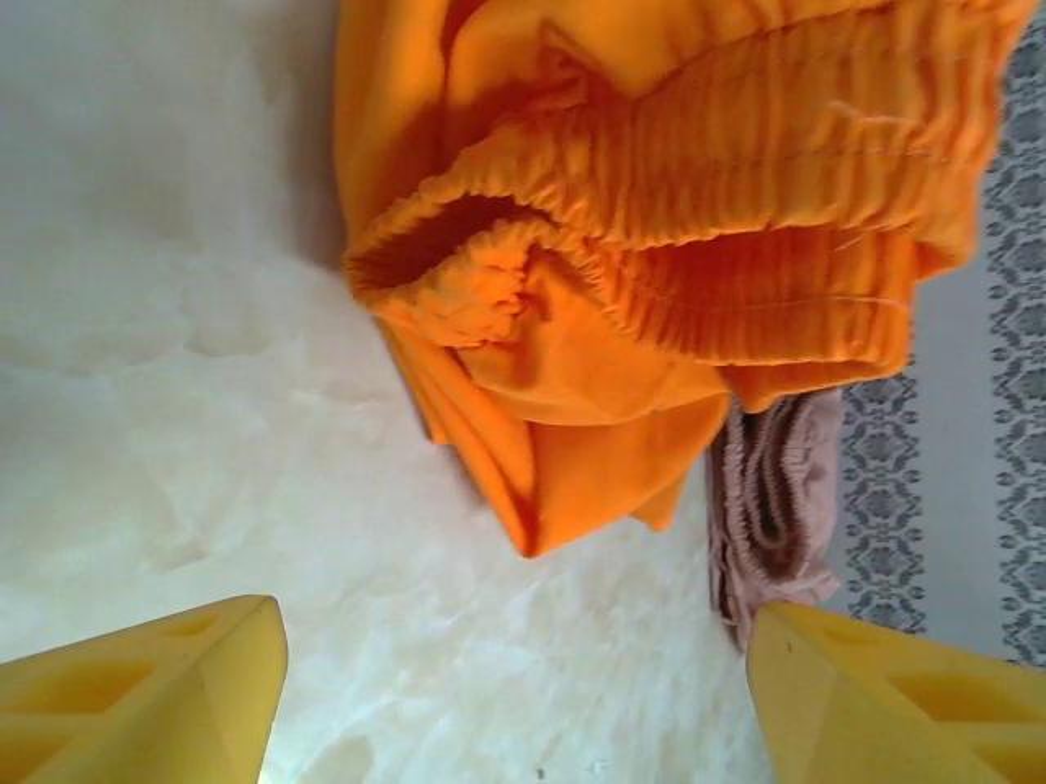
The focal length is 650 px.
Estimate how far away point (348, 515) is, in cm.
17.1
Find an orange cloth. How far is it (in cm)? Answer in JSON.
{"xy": [626, 208], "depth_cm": 13.7}
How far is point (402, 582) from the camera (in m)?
0.186
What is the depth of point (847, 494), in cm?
68.2
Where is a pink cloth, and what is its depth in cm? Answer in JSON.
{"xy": [772, 458], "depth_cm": 41.2}
